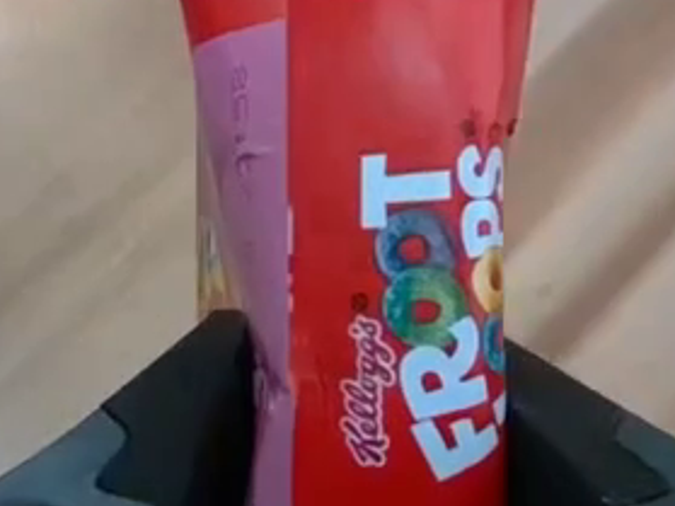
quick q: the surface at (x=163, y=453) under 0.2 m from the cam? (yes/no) yes
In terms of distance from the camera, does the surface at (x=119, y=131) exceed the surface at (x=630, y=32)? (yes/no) no
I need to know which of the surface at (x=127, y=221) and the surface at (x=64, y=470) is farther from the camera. the surface at (x=127, y=221)
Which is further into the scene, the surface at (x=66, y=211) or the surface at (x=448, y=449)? the surface at (x=66, y=211)
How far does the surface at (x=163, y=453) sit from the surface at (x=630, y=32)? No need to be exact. 0.30 m
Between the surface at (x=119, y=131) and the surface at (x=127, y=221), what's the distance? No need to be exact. 0.03 m
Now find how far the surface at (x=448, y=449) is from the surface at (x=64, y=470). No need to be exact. 0.03 m
